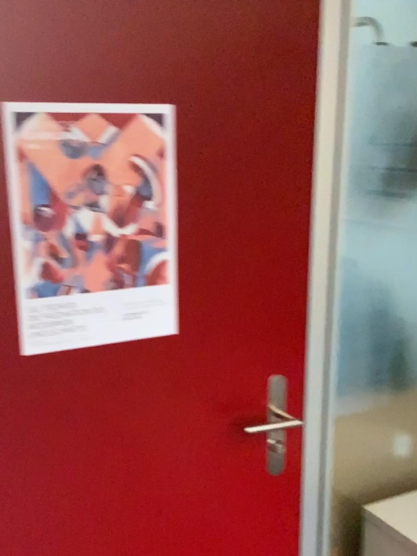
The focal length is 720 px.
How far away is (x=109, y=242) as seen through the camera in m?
1.27

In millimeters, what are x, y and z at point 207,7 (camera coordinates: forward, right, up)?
(1277, -1, 465)

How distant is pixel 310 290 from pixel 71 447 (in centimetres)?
57

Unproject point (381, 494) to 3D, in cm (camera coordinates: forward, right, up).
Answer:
(190, 46, -58)

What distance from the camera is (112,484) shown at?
136 cm

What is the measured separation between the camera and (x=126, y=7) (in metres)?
1.21

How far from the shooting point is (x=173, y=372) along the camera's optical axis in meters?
1.38

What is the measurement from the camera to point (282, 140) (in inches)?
55.0

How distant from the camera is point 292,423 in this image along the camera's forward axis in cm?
154

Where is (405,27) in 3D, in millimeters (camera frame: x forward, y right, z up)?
(2038, 541, 685)

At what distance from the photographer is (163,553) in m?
1.44

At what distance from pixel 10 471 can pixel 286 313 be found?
2.02ft

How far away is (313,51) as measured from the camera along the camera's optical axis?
4.57 feet

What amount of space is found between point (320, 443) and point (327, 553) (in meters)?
0.31

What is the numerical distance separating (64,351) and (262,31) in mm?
677

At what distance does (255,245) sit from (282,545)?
2.27 feet

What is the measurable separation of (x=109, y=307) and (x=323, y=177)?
50cm

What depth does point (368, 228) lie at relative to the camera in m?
2.91
